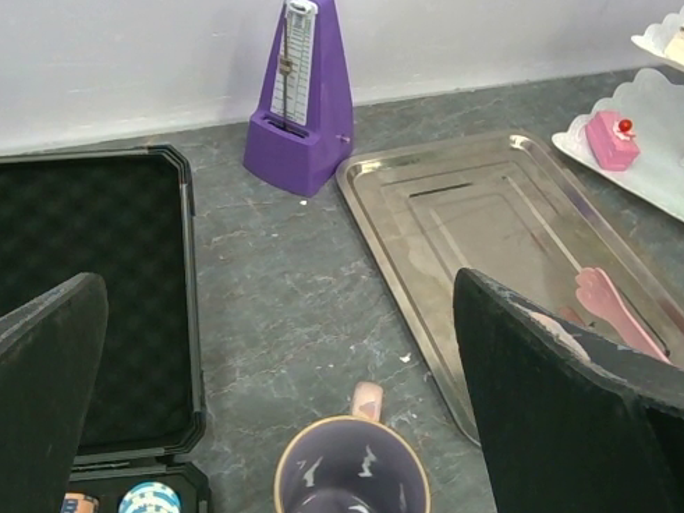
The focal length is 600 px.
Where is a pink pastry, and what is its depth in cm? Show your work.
Location: (609, 131)
Edge pixels: (602, 110), (622, 169)
Span in the image = √((622 - 602)² + (169 - 110)²) = 62 px
Actual span ≈ 7.3 cm
Depth = focal length · actual span / span in the image = 600 · 7.3 / 62 = 70.6 cm
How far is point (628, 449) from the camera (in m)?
0.073
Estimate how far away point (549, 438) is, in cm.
9.5
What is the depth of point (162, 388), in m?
0.420
